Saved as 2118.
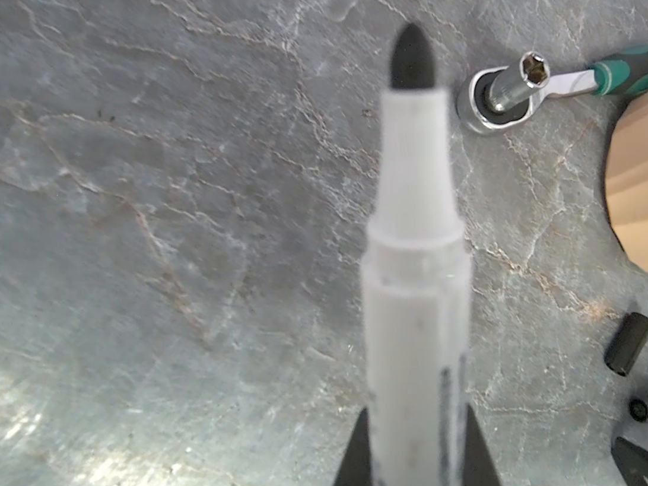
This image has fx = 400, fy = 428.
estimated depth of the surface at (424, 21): 16.2cm
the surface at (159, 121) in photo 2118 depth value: 14.1cm
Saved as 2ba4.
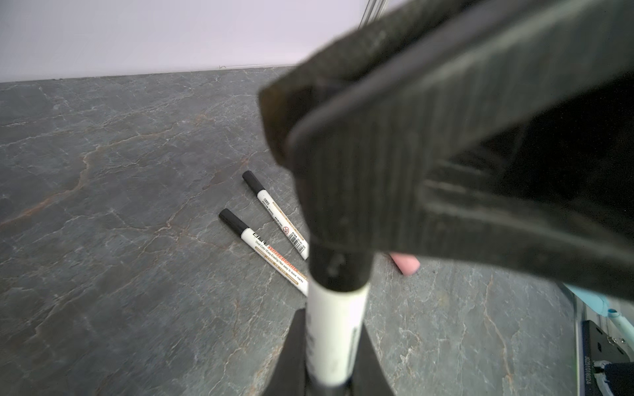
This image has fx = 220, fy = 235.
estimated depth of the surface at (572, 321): 36.4cm
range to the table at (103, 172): 24.1cm
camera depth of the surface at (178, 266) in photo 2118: 14.7cm
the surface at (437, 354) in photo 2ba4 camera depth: 25.5cm
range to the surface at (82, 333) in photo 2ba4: 16.9cm
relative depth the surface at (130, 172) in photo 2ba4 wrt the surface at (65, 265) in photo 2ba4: 6.3cm
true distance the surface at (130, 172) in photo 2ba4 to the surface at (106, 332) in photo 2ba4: 15.4cm
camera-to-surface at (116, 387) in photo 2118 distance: 14.7cm
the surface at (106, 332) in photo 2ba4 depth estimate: 17.4cm
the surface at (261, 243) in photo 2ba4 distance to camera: 24.3cm
